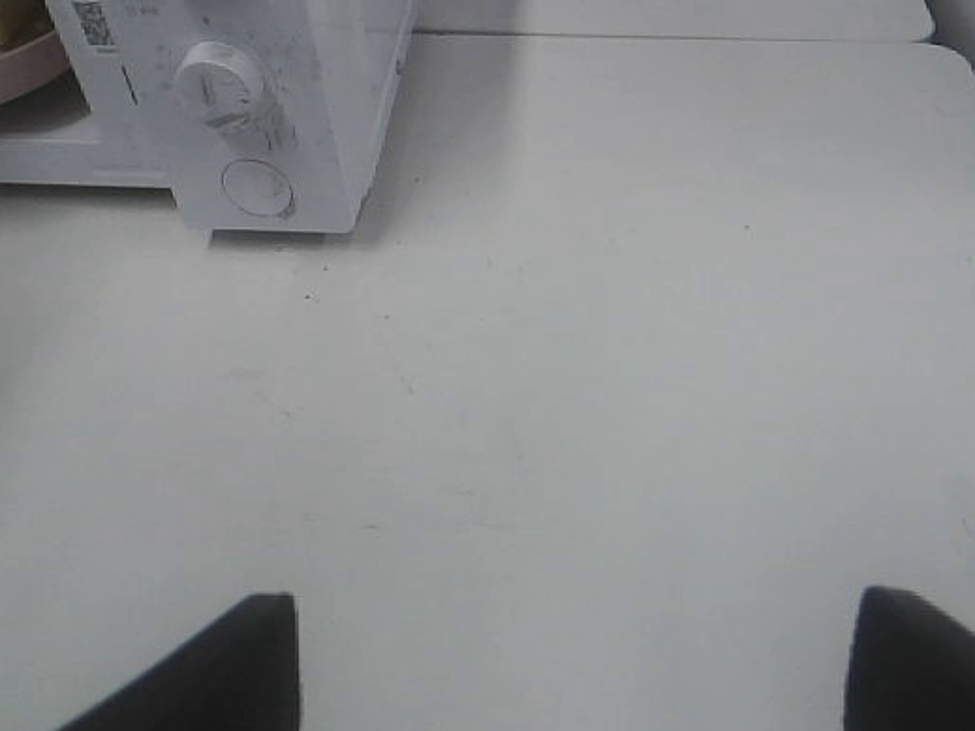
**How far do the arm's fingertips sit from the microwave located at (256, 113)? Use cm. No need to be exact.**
Looks like 41 centimetres.

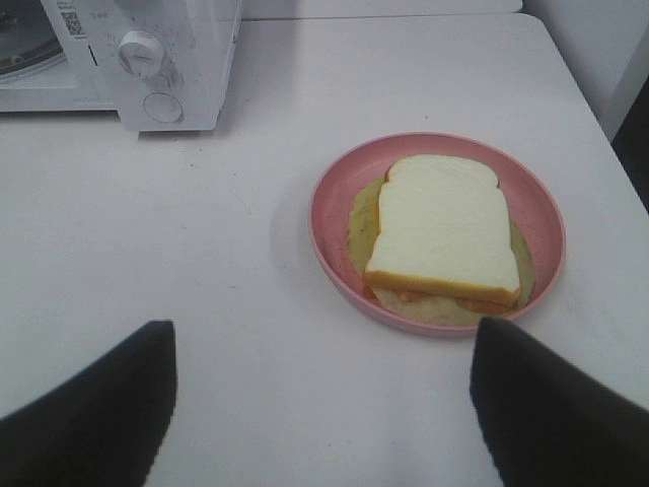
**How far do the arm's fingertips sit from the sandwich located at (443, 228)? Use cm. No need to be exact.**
Looks like 28 centimetres.

